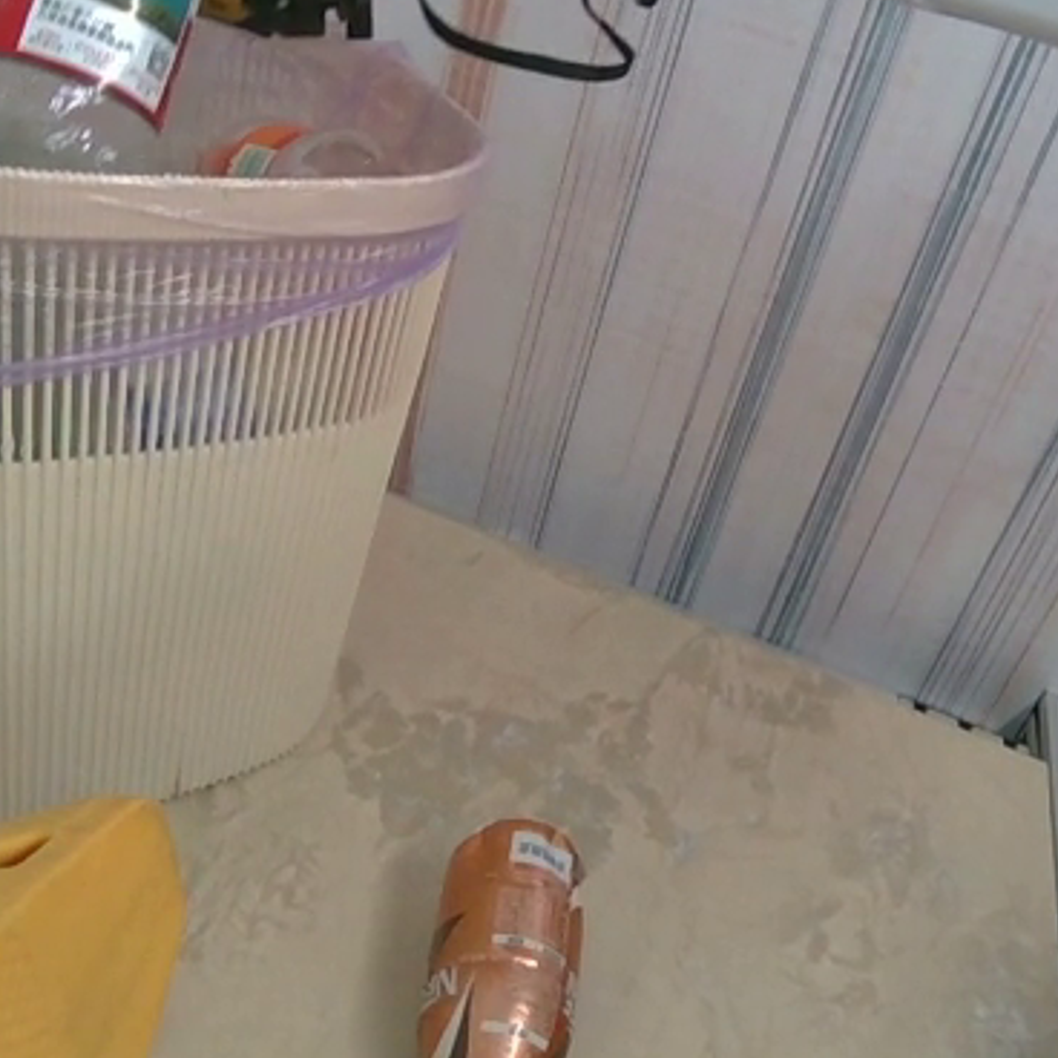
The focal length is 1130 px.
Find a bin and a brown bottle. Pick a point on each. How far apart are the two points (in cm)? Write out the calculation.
Bin: at (96, 409), depth: about 35.2 cm
Brown bottle: at (513, 918), depth: about 42.0 cm
Difference in the image plane: about 22.8 cm
Depth difference = 42.0 - 35.2 = 6.8 cm
Distance = sqrt(difference in the image plane^2 + depth difference^2) = sqrt(22.8^2 + 6.8^2) = 23.8 cm
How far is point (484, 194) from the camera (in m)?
0.711
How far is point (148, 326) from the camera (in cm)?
34.2
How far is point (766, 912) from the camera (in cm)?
52.8
